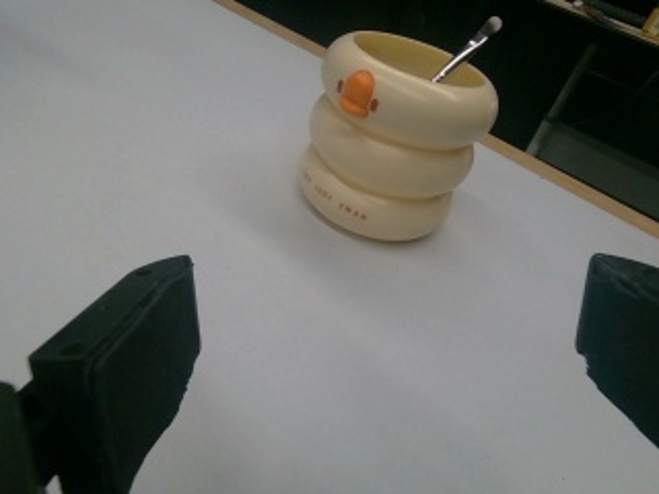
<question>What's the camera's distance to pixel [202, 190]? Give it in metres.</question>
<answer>Roughly 0.275 m</answer>
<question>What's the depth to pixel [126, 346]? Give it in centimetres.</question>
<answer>Roughly 6.8 cm</answer>
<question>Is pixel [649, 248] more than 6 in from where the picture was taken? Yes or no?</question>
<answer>Yes</answer>
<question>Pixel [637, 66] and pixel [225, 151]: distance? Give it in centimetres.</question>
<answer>Roughly 163.2 cm</answer>
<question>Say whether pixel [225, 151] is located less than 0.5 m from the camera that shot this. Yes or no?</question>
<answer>Yes</answer>
